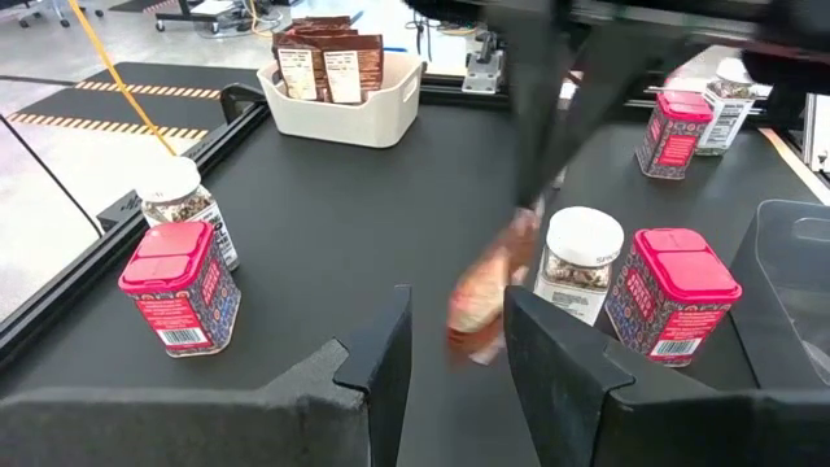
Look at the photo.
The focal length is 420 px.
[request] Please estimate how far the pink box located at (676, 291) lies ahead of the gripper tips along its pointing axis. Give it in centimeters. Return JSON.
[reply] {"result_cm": 13.6}
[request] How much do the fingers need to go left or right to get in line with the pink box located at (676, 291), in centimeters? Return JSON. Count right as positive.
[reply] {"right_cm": 14.9}
